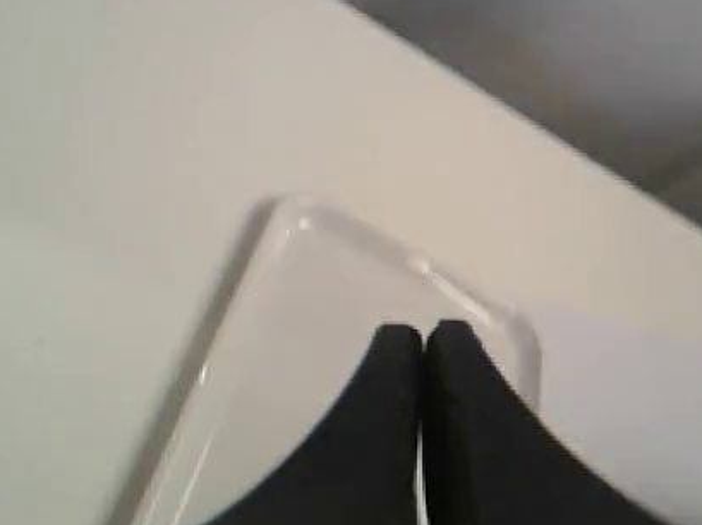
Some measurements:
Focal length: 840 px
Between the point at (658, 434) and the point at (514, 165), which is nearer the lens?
The point at (658, 434).
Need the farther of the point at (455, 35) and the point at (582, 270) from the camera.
The point at (455, 35).
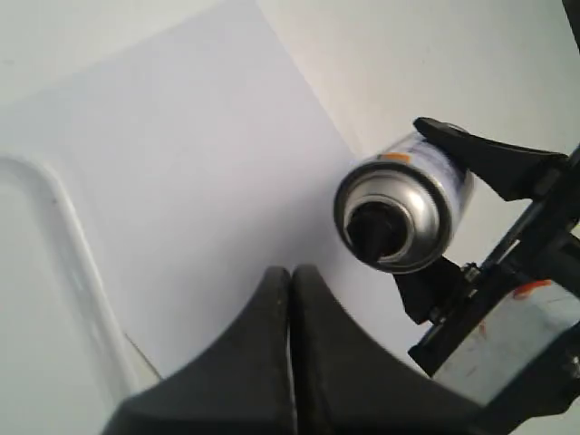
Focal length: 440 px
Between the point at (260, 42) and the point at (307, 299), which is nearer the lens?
The point at (307, 299).
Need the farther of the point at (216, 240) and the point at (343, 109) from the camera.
The point at (343, 109).
